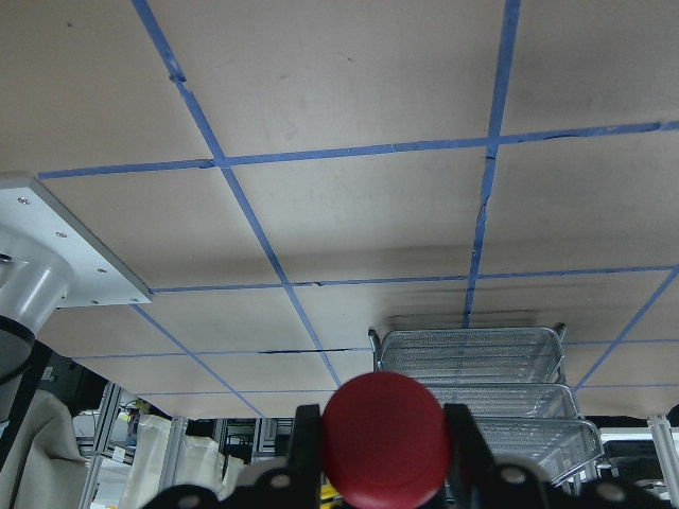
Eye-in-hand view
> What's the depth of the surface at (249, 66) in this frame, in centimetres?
Maybe 35.9 centimetres.
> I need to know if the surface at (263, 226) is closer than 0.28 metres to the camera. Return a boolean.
False
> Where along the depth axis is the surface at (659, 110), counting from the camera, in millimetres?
382 millimetres.
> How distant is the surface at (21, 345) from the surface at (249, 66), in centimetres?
Somewhere around 40.9 centimetres.
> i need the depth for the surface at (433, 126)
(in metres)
The depth is 0.403 metres.
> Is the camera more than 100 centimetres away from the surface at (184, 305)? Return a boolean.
False
